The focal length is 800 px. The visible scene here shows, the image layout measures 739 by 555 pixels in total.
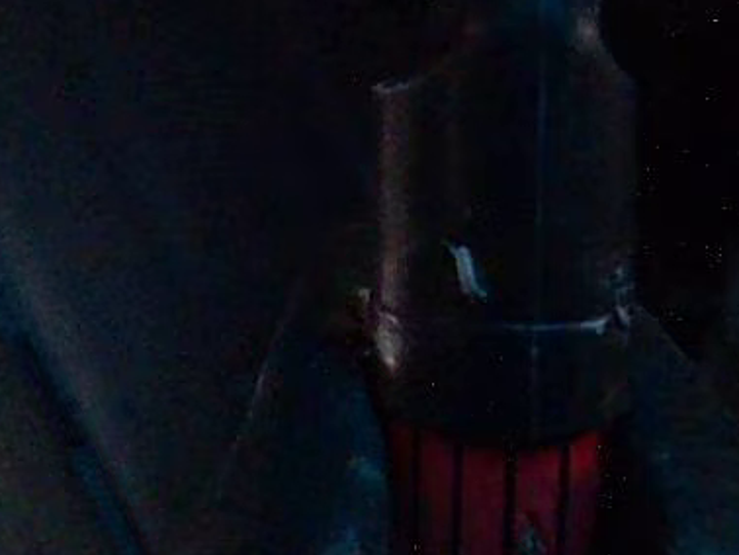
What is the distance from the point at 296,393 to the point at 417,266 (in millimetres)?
15

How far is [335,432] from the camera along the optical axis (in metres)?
0.062

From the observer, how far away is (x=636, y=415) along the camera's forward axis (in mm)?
62

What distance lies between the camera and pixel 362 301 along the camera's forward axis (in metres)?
0.074

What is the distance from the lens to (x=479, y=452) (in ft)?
0.201

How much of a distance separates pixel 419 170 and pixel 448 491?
2.5 cm

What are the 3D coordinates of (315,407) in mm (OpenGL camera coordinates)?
(-4, -10, -64)

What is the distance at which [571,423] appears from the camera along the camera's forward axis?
5.9 cm

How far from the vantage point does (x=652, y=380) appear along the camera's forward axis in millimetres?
66

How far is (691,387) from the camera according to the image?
0.213ft

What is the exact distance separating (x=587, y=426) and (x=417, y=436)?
0.044 ft

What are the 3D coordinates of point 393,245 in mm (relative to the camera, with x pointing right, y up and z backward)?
(2, 2, -62)

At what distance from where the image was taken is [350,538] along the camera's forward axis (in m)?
0.055

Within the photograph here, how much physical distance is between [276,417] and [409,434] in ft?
0.035

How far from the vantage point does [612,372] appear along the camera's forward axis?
0.060 m

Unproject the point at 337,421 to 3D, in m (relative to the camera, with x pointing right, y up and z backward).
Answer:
(-0.002, -0.011, -0.063)

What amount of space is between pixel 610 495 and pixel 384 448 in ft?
0.061
